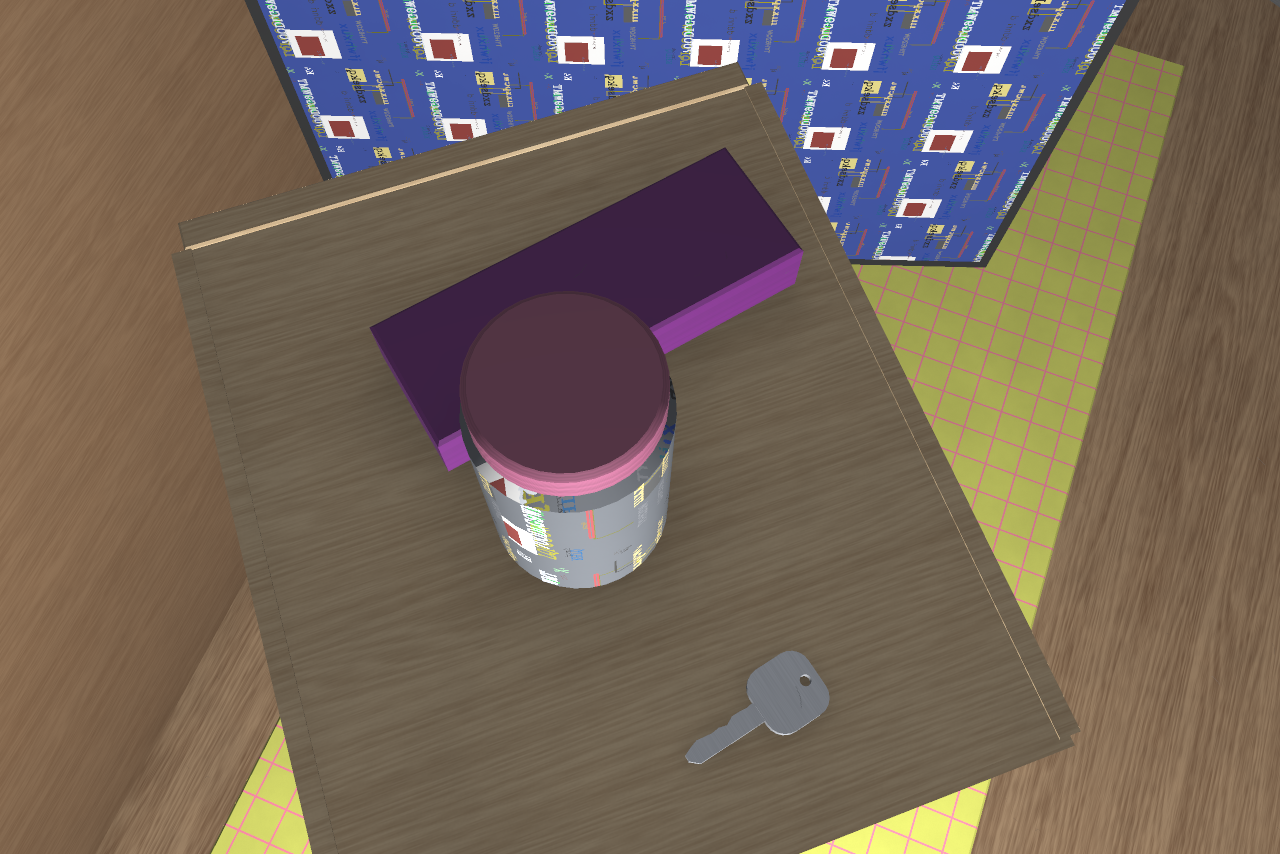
**Question:** Is the key at pixel (770, 704) farther from the camera than the jar at pixel (571, 435), or is it the other way around? Tell me briefly.
**Answer:** My answer is the key.

**Question:** Camera distance of the block at pixel (620, 253)? In millimeters, please. Tell me briefly.
**Answer:** I'd estimate 420 millimeters.

**Question:** How far apart are the jar at pixel (571, 435) and the spot at (677, 779) in real space, point to point? In millimeters, please. Tell me briefly.
**Answer:** Straight line: 141 millimeters.

**Question:** Compared with the spot at (167, 99), is the spot at (677, 779) closer to the camera? Answer yes or no.
**Answer:** Yes

